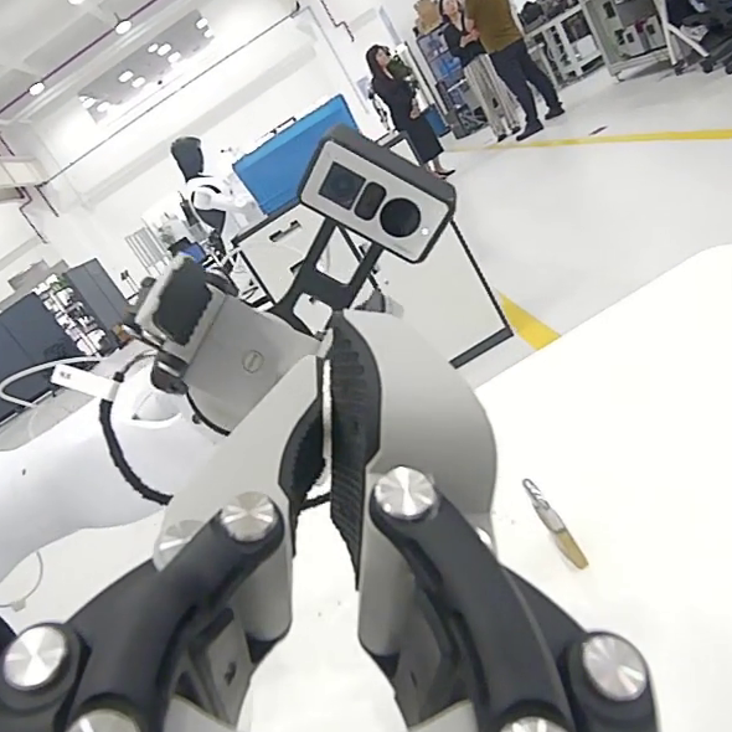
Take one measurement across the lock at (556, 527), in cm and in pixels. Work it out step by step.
Actual size: about 6.9 cm
Endpoints: (525, 478), (582, 568)
Size in pixels = sqrt((582 - 525)^2 + (568 - 478)^2) = 107 px
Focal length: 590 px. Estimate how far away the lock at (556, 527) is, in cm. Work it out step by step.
Depth = focal length * actual size / size in pixels = 590 * 6.9 / 107 = 38.0 cm
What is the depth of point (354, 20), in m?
6.245
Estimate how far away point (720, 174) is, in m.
2.457
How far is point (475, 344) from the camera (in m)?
2.320
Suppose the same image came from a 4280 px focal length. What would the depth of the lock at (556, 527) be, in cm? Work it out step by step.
Depth = focal length * actual size / size in pixels = 4280 * 6.9 / 107 = 276.0 cm
